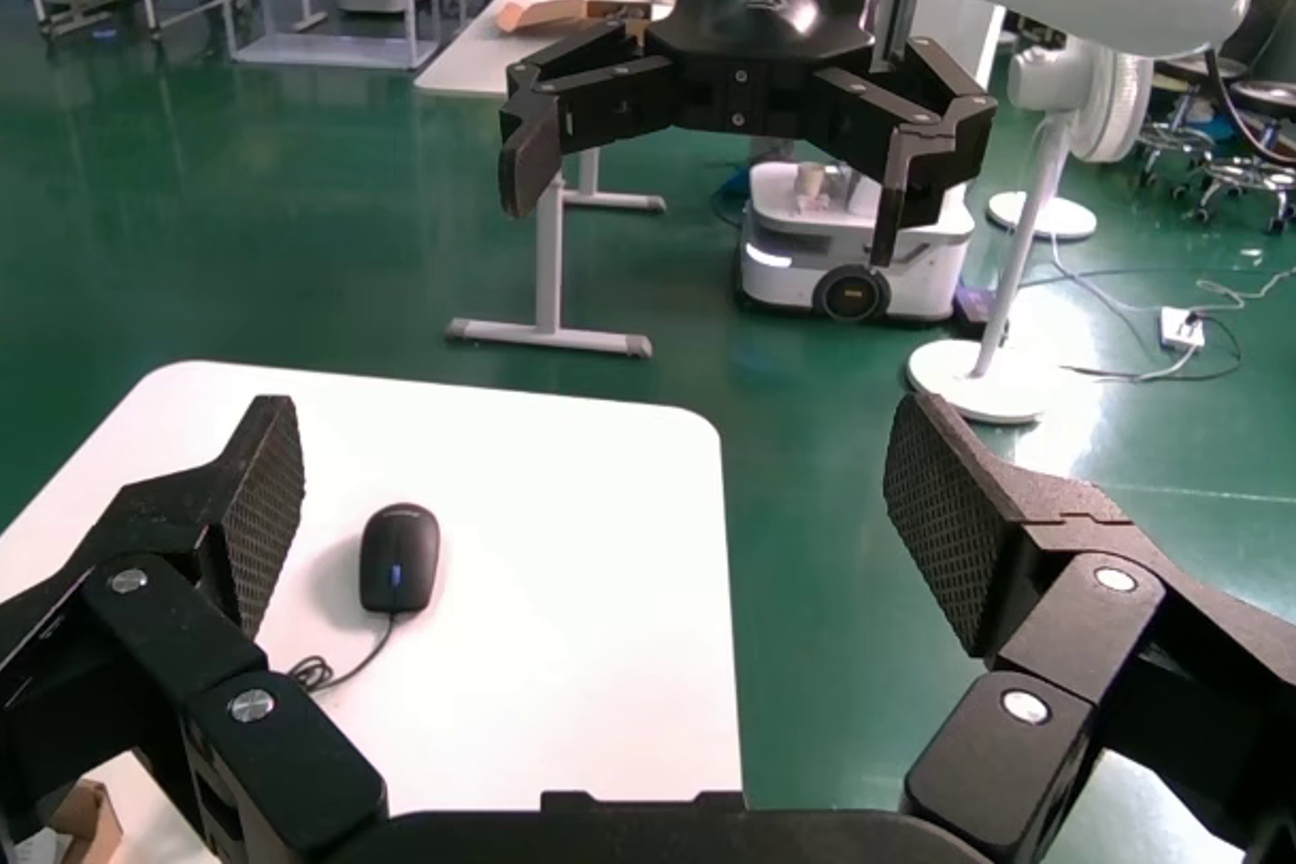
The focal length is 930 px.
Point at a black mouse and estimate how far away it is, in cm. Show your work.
Pixel: (396, 560)
Endpoints: (400, 505), (400, 613)
Apparent span = 613 - 505 = 108 px
Real span ≈ 8.4 cm
Depth = focal length × real span / apparent span = 930 × 8.4 / 108 = 72.3 cm
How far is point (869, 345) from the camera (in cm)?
277.7
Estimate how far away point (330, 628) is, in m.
0.691
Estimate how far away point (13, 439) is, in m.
2.275
